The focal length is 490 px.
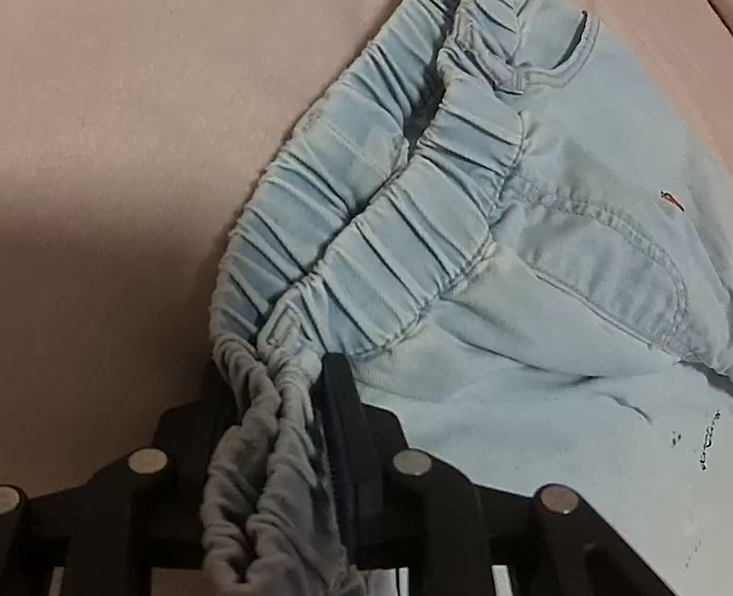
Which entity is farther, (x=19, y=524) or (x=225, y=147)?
(x=225, y=147)

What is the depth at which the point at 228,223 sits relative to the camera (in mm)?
118

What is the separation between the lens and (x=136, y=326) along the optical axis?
104mm

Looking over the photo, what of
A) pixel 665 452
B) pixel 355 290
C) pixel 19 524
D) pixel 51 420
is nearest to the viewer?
pixel 19 524

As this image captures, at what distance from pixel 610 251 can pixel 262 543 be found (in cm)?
13.6

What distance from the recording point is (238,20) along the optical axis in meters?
0.129

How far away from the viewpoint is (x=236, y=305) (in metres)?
0.111

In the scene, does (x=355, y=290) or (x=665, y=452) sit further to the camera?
(x=665, y=452)

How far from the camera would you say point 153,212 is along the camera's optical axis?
0.109m

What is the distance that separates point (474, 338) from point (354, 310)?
0.036m

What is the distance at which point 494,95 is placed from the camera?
159mm

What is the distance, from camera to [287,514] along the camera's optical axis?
80mm

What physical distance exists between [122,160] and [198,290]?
0.039 metres

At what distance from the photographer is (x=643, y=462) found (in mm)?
166

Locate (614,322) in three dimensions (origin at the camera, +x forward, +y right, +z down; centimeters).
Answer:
(15.1, 8.5, 1.0)

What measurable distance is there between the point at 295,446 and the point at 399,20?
0.138 m

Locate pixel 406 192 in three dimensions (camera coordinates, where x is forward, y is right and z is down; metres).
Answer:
(0.126, 0.011, -0.027)

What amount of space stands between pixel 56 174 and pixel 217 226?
44 mm

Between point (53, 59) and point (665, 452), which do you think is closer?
point (53, 59)

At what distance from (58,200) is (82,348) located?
0.037 metres

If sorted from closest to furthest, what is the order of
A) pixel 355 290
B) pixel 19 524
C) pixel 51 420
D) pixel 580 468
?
pixel 19 524
pixel 51 420
pixel 355 290
pixel 580 468

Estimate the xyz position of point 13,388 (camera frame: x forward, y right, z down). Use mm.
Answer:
(88, -78, 23)

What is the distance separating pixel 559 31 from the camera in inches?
7.28
